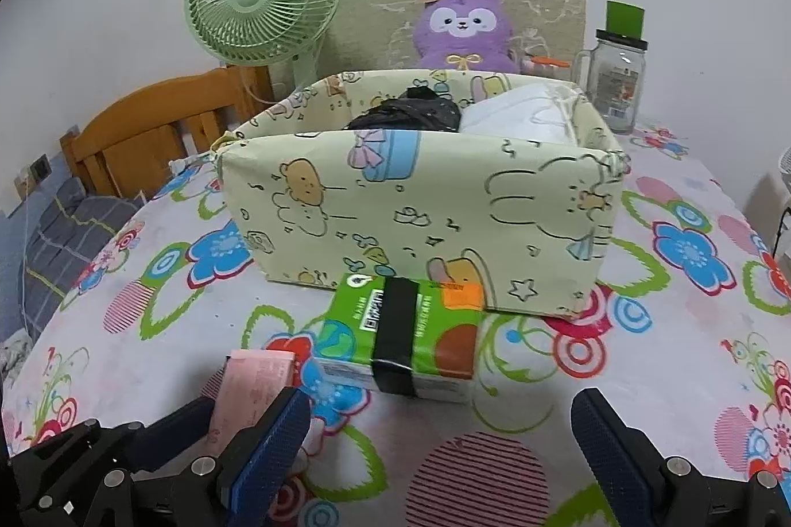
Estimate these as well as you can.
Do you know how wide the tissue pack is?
0.069 metres
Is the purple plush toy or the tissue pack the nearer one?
the tissue pack
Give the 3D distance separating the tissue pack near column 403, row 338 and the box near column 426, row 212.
0.054 metres
